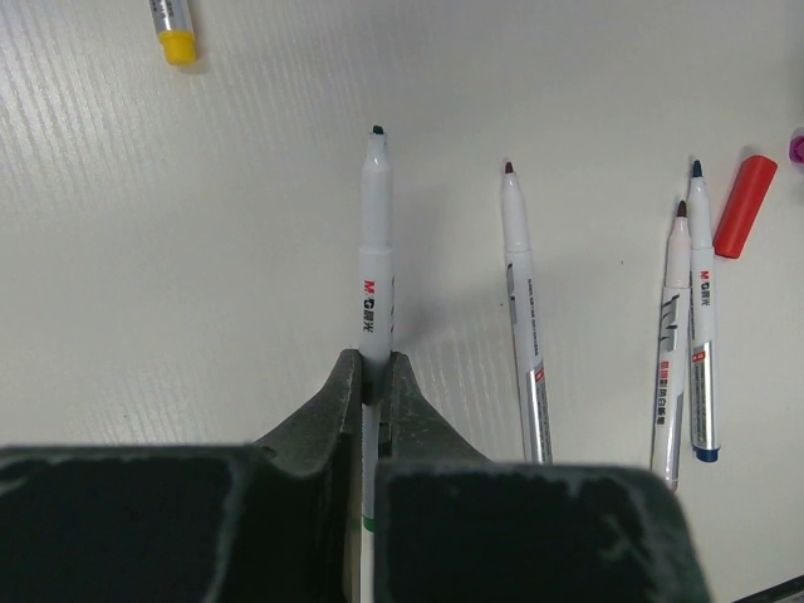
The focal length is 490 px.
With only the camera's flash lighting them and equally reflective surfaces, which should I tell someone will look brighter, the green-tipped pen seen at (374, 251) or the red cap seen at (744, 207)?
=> the green-tipped pen
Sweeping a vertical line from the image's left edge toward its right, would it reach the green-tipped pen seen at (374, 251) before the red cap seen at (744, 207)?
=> yes
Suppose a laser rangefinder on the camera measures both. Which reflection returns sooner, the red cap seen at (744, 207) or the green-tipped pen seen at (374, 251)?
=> the green-tipped pen
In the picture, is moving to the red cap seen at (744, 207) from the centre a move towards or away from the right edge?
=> towards
